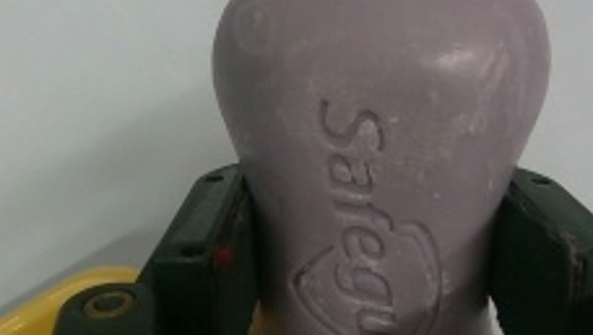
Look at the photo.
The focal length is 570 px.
**Question:** Find the depth of the surface at [206, 128]. Measure in mm.
**Answer:** About 194 mm

**Question:** Guess how far the surface at [167, 271] is from the lens. Measure in mm.
**Answer:** About 71 mm

**Question:** How much farther than the surface at [414, 107] is the surface at [19, 289] from the camera, in mm?
**Answer:** About 111 mm

**Question:** distance from the surface at [266, 63] to the surface at [446, 97], in mm?
**Answer:** About 24 mm

**Question:** Figure out whether the surface at [22, 211] or the surface at [446, 97] is nearer the camera.
**Answer:** The surface at [446, 97]

**Question:** Estimate the distance from the camera to the surface at [266, 63]. Measure in mm.
**Answer:** About 77 mm

